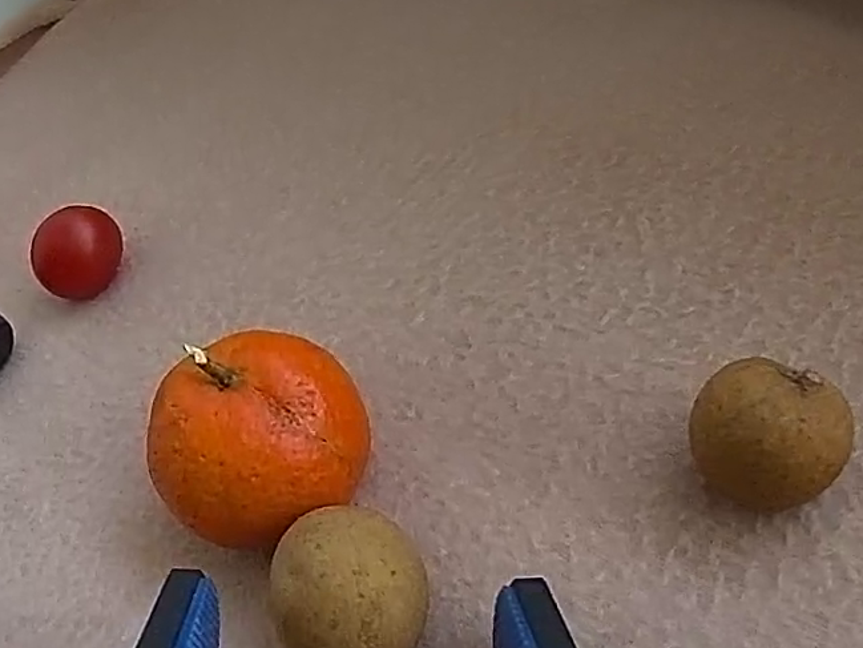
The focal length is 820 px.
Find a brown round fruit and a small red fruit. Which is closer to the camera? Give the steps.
Brown round fruit: at (766, 429), depth: about 11.3 cm
Small red fruit: at (79, 242), depth: about 20.2 cm
Depths: 11.3 < 20.2
Answer: brown round fruit
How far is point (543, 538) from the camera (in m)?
0.137
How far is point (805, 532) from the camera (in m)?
0.120
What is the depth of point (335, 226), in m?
0.194
